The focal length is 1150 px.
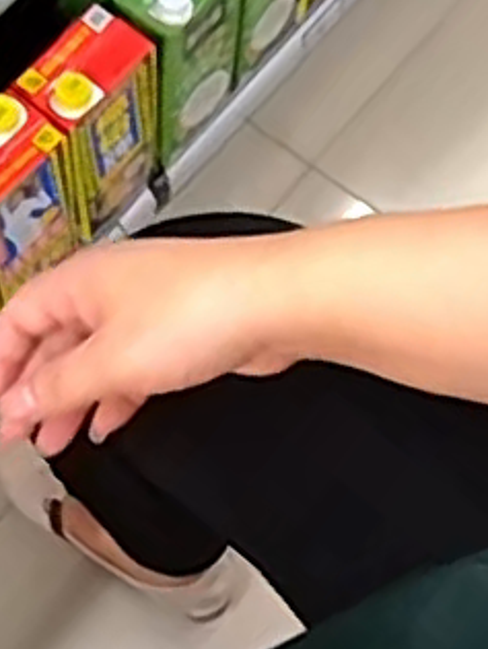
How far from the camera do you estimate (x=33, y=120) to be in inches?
30.72

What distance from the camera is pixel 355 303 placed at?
0.41 m

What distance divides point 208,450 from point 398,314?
0.17 metres

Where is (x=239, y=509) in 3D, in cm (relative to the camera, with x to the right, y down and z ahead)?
(-0.2, 8.8, 55.9)

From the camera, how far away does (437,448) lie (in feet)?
1.76

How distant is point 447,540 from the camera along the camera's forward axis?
1.766ft

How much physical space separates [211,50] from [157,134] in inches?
3.14

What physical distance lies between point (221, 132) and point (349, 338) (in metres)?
0.69

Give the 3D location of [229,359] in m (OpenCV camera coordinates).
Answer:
(-0.005, 0.012, 0.422)

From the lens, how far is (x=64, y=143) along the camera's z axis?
0.79 meters

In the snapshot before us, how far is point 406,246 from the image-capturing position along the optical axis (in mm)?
398

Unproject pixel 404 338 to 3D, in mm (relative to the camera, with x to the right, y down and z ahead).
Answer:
(56, 5, 408)

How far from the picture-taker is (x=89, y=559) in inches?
37.60

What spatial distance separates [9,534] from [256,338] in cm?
61.1

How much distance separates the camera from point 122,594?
3.193 ft

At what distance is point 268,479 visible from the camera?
0.55m
